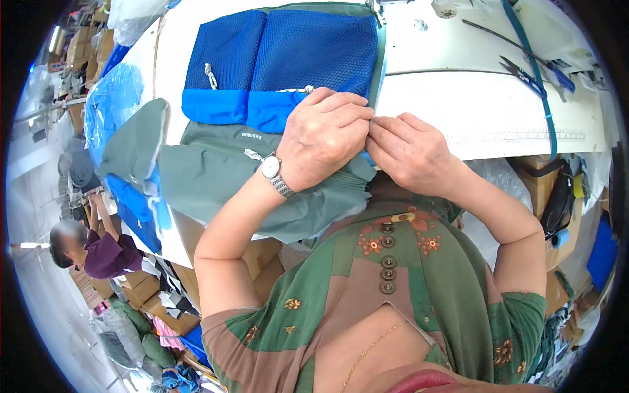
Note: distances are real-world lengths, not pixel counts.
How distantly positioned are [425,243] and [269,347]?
196 millimetres

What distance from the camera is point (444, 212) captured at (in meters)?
0.36

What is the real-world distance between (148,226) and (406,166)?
0.60 meters

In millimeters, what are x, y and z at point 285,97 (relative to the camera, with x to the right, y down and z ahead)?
(-37, -114, 221)

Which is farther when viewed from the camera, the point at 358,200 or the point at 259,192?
the point at 358,200

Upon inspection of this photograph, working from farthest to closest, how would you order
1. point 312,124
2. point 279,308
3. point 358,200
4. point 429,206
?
point 429,206 → point 358,200 → point 279,308 → point 312,124

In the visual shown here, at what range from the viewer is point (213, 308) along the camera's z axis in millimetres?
190

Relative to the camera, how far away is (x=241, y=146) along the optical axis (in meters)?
0.28

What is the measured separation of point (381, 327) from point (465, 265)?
0.11 meters

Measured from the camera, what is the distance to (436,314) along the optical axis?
141 mm

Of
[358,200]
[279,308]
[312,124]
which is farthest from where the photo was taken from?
[358,200]

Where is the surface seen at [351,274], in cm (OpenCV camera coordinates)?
(3.6, 8.3, 19.2)

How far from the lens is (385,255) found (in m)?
0.20

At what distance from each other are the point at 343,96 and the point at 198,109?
221 mm

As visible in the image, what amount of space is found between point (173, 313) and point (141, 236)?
0.56m

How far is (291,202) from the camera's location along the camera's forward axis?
31.0cm

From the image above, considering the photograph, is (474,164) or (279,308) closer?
(279,308)

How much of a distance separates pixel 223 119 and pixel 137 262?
43.08 inches

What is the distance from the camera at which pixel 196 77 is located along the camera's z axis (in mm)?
241

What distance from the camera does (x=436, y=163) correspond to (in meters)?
0.18

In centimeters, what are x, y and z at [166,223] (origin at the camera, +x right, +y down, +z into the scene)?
(-38.1, 7.9, 40.6)

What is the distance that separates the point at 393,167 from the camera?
195 millimetres
